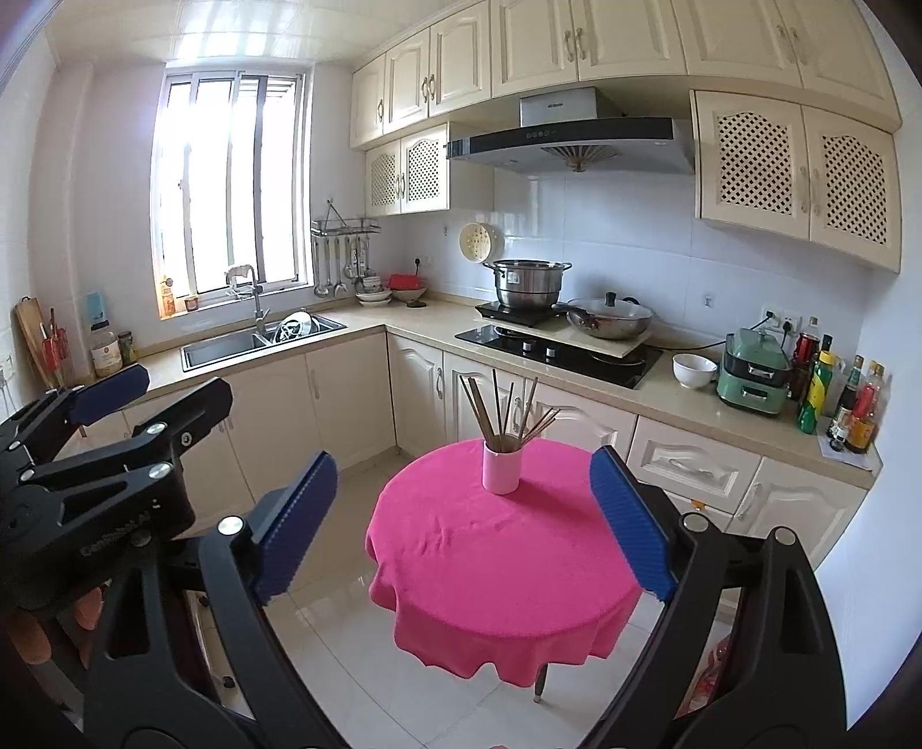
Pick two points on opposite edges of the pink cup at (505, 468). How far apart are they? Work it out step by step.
Actual size ≈ 7.9 cm
Edge pixels: (483, 468), (521, 469)
Size in the image = √((521 − 483)² + (469 − 468)²) = 38 px
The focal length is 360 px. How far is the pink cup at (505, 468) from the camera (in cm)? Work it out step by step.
Depth = focal length × actual size ÷ size in the image = 360 × 7.9 ÷ 38 = 74.8 cm
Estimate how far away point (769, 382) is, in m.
0.71
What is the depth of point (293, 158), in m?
1.72
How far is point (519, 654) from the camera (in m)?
0.40
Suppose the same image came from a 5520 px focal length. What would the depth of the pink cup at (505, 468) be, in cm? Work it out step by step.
Depth = focal length × actual size ÷ size in the image = 5520 × 7.9 ÷ 38 = 1147.6 cm
